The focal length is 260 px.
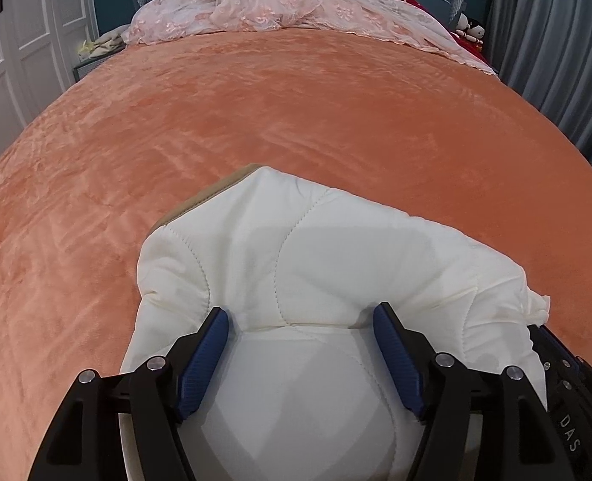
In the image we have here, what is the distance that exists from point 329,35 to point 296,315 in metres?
0.949

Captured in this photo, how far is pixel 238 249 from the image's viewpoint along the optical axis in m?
0.122

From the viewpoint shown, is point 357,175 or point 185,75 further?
point 185,75

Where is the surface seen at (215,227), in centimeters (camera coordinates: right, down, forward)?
(-3.9, -0.6, 12.4)

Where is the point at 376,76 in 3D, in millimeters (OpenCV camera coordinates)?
(155, -318, 418)

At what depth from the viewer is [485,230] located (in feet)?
0.639

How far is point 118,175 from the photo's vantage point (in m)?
0.221

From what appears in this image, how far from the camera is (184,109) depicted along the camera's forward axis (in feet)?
0.997

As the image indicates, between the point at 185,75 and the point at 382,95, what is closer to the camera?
the point at 382,95

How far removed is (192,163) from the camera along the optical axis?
23.1cm

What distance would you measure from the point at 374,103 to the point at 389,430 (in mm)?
378

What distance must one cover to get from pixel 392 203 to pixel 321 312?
0.128 meters

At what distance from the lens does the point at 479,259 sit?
0.120 metres

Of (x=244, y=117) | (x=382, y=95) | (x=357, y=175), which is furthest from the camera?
(x=382, y=95)

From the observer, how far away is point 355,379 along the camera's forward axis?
98 mm

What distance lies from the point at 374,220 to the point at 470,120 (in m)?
0.402

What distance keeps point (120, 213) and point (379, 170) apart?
239 millimetres

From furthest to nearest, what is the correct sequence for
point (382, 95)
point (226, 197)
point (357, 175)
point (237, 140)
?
point (382, 95)
point (237, 140)
point (357, 175)
point (226, 197)

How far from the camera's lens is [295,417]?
0.288 feet

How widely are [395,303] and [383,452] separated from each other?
0.231 feet

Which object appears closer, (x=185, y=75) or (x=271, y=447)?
(x=271, y=447)

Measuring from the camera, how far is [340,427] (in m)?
0.084

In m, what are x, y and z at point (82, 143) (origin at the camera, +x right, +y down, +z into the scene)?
(-0.308, -0.141, 0.266)
